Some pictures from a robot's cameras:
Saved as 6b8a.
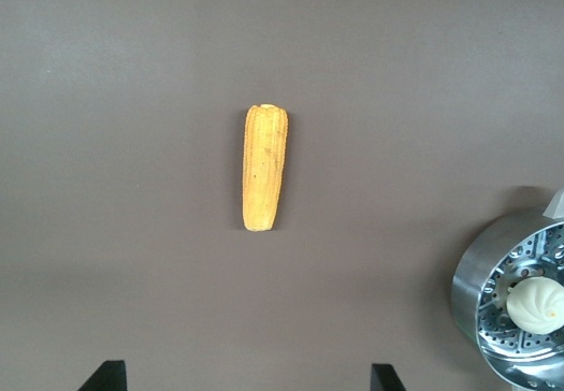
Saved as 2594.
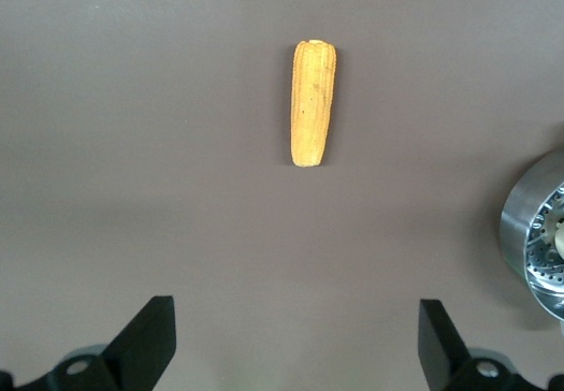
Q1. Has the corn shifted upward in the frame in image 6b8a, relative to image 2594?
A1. no

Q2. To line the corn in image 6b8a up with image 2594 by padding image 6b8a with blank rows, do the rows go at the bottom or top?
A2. bottom

